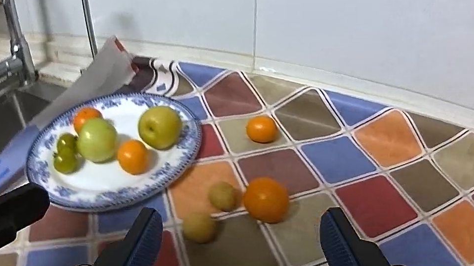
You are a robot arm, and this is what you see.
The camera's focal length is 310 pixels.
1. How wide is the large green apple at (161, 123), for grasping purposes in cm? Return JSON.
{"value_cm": 5}
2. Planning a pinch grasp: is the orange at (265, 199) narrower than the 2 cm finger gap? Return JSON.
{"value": false}
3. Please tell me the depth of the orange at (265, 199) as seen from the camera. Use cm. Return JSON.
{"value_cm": 25}
